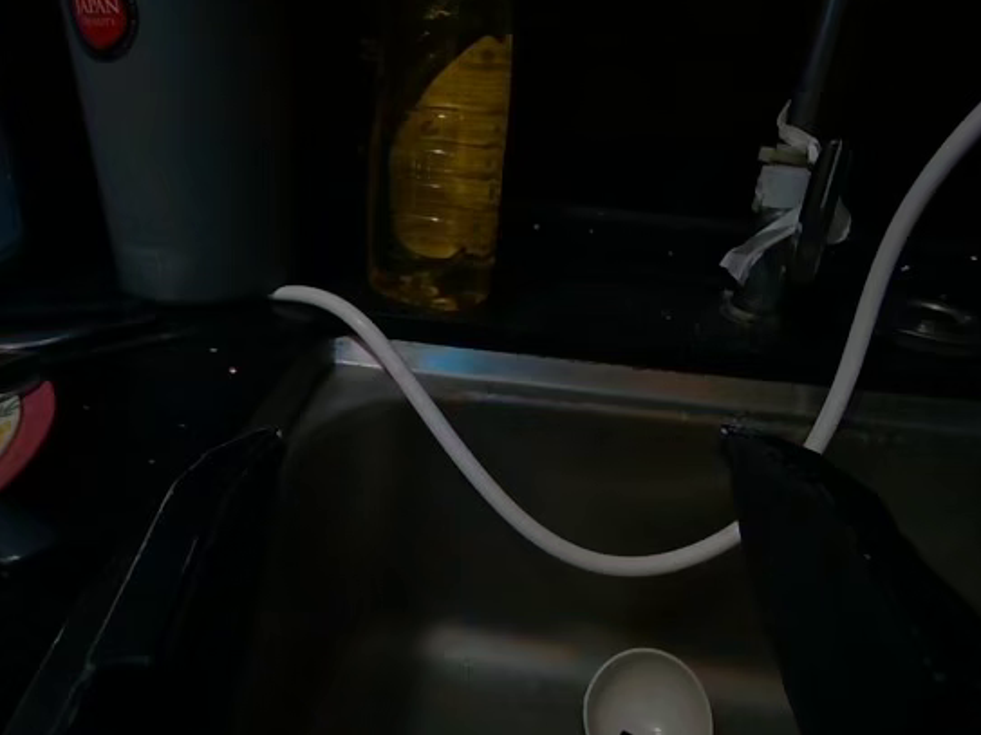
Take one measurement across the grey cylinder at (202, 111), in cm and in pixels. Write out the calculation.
Physical size ≈ 11.0 cm
Edge pixels: (84, 111), (289, 111)
Apparent size = 289 - 84 = 205 px
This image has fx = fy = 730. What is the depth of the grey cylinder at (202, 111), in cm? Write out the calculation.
Depth = focal length × physical size / apparent size = 730 × 11.0 / 205 = 39.2 cm
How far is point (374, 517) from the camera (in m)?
0.41
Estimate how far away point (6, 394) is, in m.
0.29
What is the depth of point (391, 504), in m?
0.41
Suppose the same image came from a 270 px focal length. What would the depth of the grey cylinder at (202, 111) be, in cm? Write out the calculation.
Depth = focal length × physical size / apparent size = 270 × 11.0 / 205 = 14.5 cm
